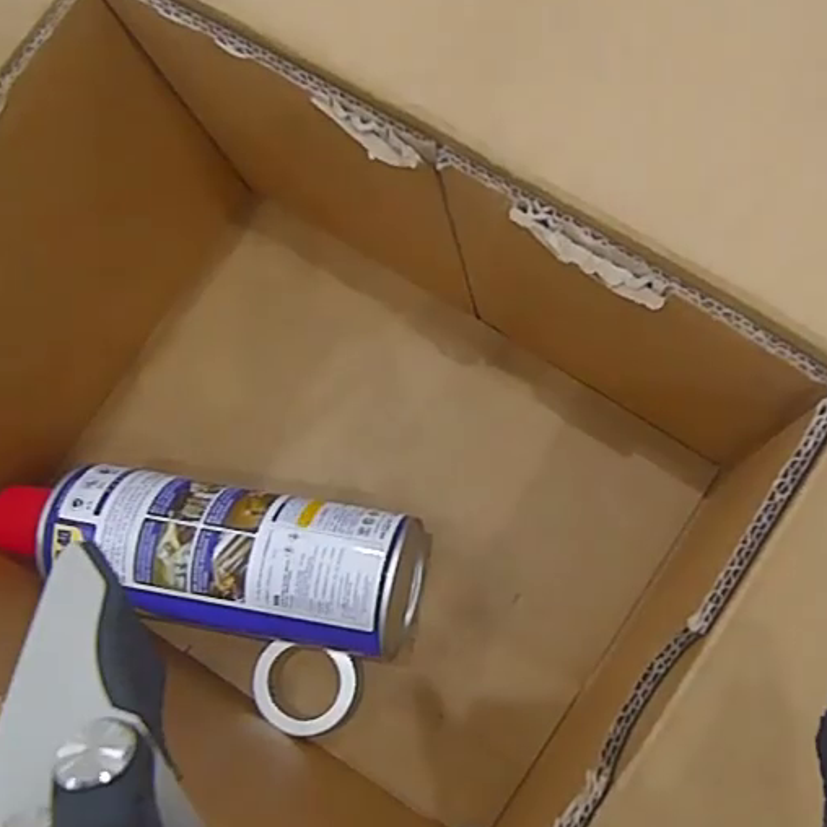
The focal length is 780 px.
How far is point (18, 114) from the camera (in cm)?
28.0
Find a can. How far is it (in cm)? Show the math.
Location: (275, 565)
Edges: (193, 626), (218, 483)
Span in the image = √((218 − 193)² + (626 − 483)²) = 145 px
Actual span ≈ 6.2 cm
Depth = focal length × actual span / span in the image = 780 × 6.2 / 145 = 33.4 cm
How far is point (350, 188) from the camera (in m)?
0.322
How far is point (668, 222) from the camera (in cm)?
23.3
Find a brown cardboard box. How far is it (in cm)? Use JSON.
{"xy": [463, 148], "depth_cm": 24.4}
